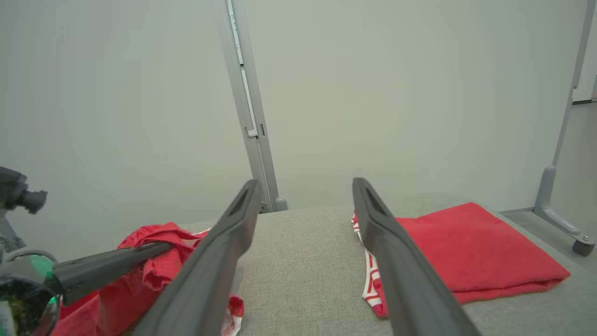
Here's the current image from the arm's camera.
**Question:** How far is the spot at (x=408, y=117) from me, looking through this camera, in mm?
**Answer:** about 679 mm

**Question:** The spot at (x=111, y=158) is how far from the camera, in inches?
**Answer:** about 27.5 in

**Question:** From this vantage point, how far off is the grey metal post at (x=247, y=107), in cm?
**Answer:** about 67.2 cm

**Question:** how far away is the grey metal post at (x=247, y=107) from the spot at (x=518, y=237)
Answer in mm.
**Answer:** about 631 mm

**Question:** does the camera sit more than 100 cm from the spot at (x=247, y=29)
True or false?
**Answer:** false

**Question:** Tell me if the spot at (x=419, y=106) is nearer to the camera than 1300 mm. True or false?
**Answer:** true

